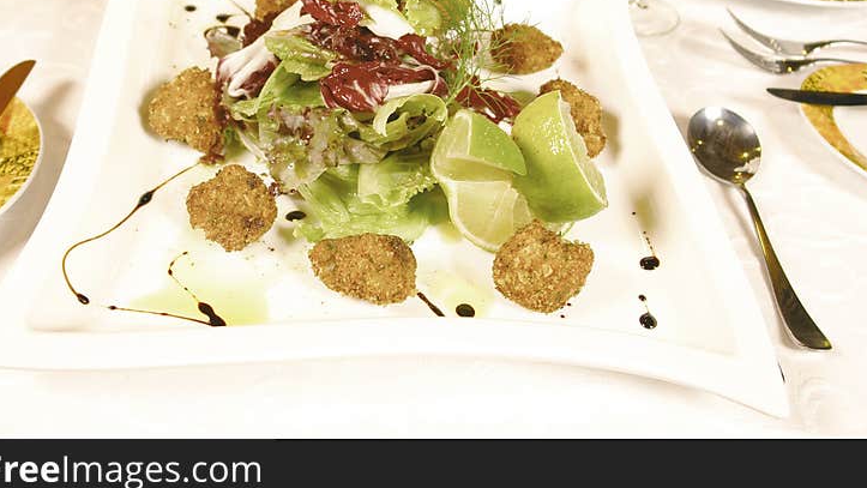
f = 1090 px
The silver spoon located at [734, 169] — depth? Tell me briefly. Approximately 53.5 centimetres.
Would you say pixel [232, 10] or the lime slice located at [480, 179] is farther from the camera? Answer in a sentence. Pixel [232, 10] lies farther out.
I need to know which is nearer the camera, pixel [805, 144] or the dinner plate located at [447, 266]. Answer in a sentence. The closer one is the dinner plate located at [447, 266].
